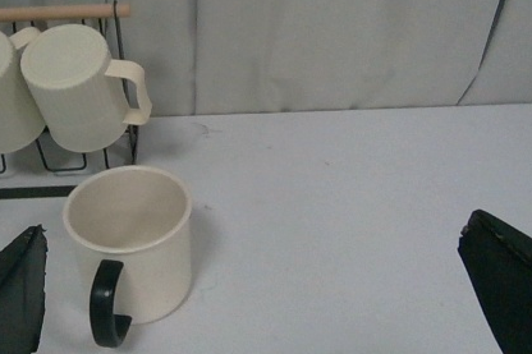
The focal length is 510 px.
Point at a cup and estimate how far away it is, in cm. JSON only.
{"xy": [128, 214], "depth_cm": 43.6}
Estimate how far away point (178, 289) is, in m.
0.387
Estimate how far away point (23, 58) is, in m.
0.423
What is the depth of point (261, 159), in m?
0.562
